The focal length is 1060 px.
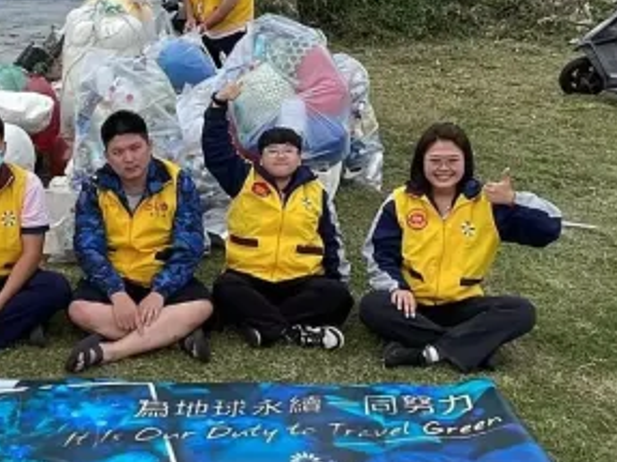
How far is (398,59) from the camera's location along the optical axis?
37.7 ft

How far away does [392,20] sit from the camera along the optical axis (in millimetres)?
12696

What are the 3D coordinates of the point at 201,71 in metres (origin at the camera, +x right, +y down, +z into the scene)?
(-0.64, -0.95, 6.28)

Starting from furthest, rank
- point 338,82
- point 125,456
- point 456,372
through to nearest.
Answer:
point 338,82
point 456,372
point 125,456

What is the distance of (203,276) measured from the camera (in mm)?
4996

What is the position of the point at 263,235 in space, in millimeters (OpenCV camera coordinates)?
(-184, 17, 4282)

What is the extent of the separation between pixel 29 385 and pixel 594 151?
202 inches

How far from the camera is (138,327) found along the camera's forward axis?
4.01 meters

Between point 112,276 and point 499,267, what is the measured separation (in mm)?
1975

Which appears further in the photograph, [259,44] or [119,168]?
[259,44]

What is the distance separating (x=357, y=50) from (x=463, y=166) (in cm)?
809

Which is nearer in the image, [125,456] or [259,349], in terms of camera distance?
[125,456]

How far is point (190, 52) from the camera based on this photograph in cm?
627

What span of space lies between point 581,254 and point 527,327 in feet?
4.92

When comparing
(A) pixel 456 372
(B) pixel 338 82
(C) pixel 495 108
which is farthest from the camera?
(C) pixel 495 108

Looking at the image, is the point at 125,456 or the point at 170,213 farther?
the point at 170,213

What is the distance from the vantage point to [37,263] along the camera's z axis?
4.16 m

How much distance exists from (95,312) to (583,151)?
15.1ft

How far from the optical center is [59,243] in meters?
5.02

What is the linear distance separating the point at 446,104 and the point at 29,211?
559 cm

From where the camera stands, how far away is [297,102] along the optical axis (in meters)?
5.56

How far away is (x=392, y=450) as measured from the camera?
3378mm

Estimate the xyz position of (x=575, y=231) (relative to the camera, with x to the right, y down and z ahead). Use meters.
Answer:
(1.38, 0.00, 5.84)
